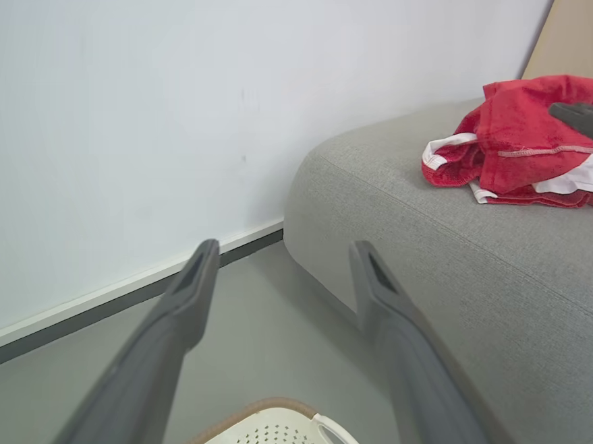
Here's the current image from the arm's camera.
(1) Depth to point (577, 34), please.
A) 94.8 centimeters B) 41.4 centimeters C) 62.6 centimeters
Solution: A)
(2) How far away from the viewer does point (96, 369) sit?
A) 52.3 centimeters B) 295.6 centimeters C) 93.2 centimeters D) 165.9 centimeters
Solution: A)
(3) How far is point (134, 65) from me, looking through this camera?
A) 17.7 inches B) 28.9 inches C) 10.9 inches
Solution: A)
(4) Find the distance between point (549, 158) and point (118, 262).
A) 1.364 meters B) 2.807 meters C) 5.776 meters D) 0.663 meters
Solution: D)
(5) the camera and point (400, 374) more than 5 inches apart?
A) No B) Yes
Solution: A)
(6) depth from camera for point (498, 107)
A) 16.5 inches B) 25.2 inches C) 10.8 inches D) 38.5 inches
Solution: A)
